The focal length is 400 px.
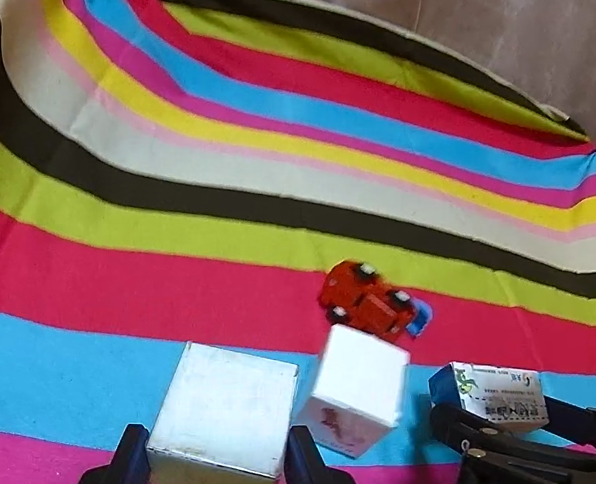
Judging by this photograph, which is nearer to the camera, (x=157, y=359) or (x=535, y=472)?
(x=535, y=472)

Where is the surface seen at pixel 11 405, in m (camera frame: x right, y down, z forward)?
(-0.129, 0.070, 0.135)

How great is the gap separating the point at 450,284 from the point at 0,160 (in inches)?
13.12

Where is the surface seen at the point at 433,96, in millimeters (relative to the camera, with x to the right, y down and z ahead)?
(210, -226, 556)

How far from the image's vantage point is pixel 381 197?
37.1cm

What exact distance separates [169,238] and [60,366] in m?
0.111

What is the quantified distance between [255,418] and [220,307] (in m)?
0.118

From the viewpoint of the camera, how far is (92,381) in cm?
16.0

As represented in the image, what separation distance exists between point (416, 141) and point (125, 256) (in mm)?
424

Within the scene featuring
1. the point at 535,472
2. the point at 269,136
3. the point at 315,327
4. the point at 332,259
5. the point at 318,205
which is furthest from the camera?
the point at 269,136

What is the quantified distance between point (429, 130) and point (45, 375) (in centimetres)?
55.3

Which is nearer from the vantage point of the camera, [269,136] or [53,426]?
[53,426]

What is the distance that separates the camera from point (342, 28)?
1.621ft

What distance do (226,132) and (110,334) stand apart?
25.6 centimetres

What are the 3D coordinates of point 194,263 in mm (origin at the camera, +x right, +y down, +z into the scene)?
(-62, 13, 237)

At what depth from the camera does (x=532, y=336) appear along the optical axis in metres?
0.294

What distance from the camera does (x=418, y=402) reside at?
208 mm

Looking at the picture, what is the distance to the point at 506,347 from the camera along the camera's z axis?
0.272 m

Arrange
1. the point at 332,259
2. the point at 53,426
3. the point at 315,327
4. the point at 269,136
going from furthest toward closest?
the point at 269,136 > the point at 332,259 > the point at 315,327 > the point at 53,426

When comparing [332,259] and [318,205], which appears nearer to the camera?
[332,259]

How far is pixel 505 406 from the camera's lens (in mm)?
171

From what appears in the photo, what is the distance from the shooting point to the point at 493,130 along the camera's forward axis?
0.577 m

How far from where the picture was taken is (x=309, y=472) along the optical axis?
0.277ft
